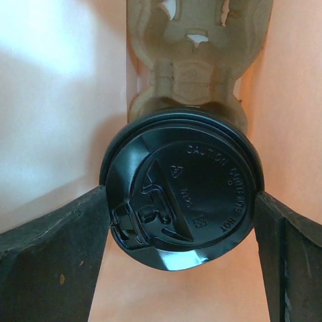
**How far off is the spot at pixel (228,245) from whoever took this picture? Tell me briefly.**
5.6 in.

**What's the distance from my viewpoint to the pulp tray @ (200,54)? Tell me briefly.**
6.1 in.

**How far into the scene is the spot at pixel (175,254), counting from the camera? Tell me briefly.**
About 5.8 in from the camera.

**what depth is the spot at pixel (54,264) at
Tell me briefly.**
About 3.6 in.

